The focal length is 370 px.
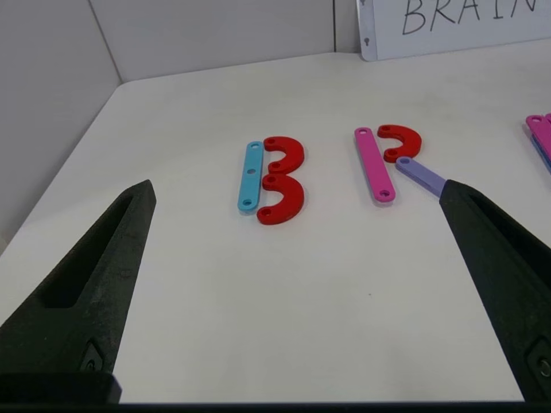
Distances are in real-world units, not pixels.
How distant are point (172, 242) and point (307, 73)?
0.361 m

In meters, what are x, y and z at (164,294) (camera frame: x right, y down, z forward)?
(-0.093, 0.073, 0.307)

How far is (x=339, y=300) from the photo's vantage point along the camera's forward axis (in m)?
0.280

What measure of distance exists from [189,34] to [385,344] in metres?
0.591

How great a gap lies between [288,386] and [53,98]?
0.491 metres

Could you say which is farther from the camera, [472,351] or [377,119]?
[377,119]

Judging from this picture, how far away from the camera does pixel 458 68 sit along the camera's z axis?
20.21 inches

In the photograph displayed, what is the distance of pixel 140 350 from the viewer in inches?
10.74

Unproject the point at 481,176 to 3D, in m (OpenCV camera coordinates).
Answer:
(0.196, -0.028, 0.353)

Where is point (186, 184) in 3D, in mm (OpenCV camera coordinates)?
(-99, -25, 413)

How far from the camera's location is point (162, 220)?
0.375m

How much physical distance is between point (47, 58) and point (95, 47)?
0.132 metres

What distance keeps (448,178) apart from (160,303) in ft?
0.942

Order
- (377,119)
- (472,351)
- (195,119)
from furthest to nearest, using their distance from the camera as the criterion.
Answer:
(195,119)
(377,119)
(472,351)

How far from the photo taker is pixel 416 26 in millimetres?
585

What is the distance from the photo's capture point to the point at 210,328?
279mm

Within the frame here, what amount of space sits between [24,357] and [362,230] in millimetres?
289

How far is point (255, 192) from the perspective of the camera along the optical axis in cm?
36.8

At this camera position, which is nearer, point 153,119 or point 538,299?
point 538,299

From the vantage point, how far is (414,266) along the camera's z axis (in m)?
0.292

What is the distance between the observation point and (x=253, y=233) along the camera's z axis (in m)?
0.343

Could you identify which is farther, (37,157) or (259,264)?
(37,157)

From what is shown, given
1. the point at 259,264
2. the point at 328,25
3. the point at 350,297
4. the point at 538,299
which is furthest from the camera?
the point at 328,25
